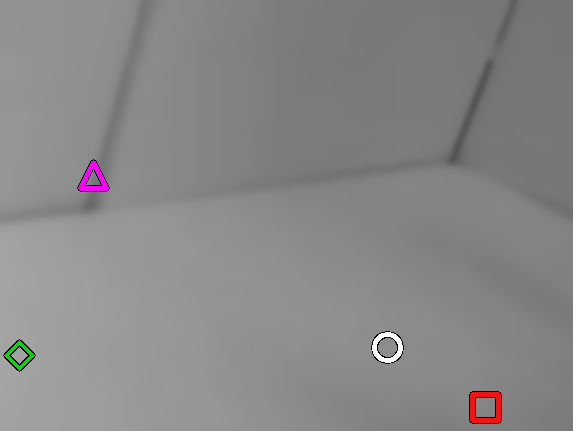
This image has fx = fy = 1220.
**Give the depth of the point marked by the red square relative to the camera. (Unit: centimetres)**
54.4 centimetres.

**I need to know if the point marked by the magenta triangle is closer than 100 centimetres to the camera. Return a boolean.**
True

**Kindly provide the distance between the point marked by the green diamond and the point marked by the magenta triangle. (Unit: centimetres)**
15.6 centimetres.

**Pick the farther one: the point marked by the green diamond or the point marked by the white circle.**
The point marked by the white circle.

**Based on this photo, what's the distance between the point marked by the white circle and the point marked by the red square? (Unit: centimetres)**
5.7 centimetres.

